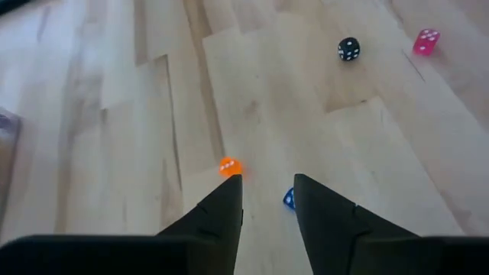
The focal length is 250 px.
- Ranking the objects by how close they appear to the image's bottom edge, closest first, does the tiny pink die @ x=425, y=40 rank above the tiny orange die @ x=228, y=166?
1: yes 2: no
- 2
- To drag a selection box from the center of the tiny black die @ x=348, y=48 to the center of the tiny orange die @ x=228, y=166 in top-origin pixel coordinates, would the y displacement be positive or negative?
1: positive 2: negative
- 1
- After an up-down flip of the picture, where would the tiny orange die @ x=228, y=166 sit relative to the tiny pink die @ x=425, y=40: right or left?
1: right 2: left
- 2
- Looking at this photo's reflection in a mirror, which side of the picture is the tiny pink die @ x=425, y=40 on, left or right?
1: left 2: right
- 1
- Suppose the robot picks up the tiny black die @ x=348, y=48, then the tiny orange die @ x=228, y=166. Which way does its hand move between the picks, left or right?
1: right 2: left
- 2
